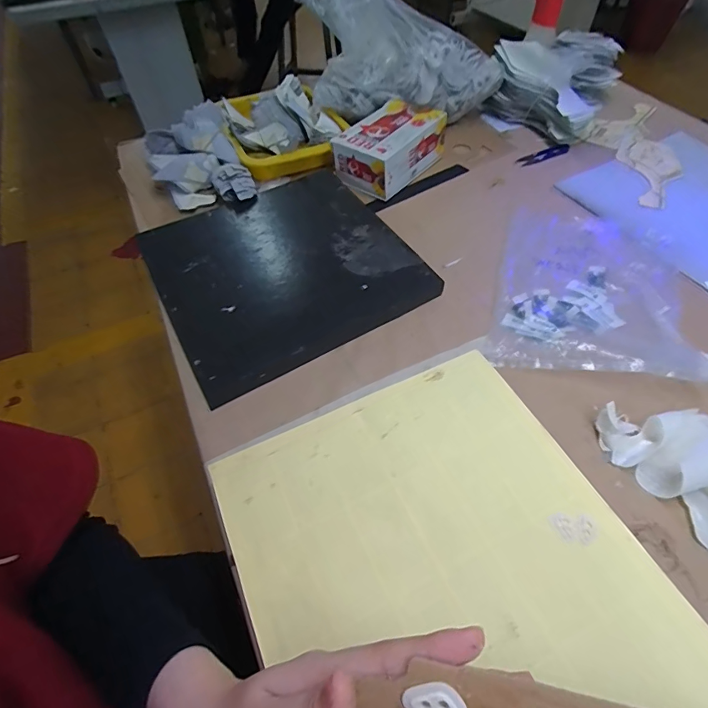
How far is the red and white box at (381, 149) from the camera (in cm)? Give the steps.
Edge pixels: (341, 181), (445, 112)
Physical size across the line of sight: about 20.1 cm
Apparent size = sqrt((445 - 341)^2 + (181 - 112)^2) = 125 px
Focal length: about 420 px
Distance from the camera = focal length * physical size / apparent size = 420 * 20.1 / 125 = 67.5 cm
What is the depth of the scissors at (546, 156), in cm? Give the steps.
Edge pixels: (517, 163), (569, 145)
Physical size across the line of sight: about 9.4 cm
Apparent size = sqrt((569 - 517)^2 + (163 - 145)^2) = 55 px
Distance from the camera = focal length * physical size / apparent size = 420 * 9.4 / 55 = 71.8 cm
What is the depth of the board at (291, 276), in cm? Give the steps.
Edge pixels: (204, 399), (442, 279)
Physical size across the line of sight: about 35.7 cm
Apparent size = sqrt((442 - 204)^2 + (399 - 279)^2) = 267 px
Distance from the camera = focal length * physical size / apparent size = 420 * 35.7 / 267 = 56.2 cm
